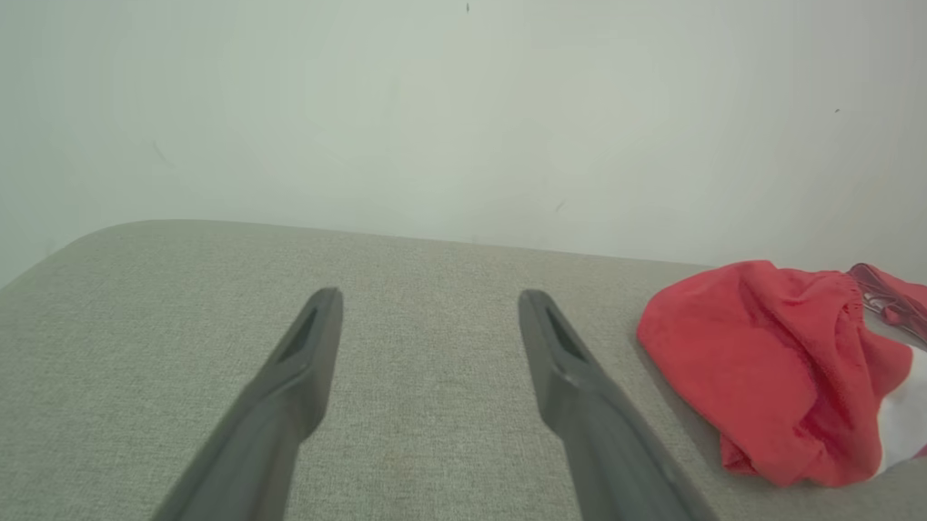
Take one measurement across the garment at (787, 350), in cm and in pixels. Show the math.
Real size: about 14.5 cm
Edges: (729, 265), (874, 476)
Apparent size = sqrt((874 - 729)^2 + (476 - 265)^2) = 256 px
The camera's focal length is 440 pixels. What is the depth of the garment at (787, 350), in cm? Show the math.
Depth = focal length * real size / apparent size = 440 * 14.5 / 256 = 24.9 cm
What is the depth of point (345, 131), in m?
0.601
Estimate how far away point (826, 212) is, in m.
0.687
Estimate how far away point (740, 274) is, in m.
0.290
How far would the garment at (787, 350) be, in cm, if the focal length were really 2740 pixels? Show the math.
Depth = focal length * real size / apparent size = 2740 * 14.5 / 256 = 155.2 cm
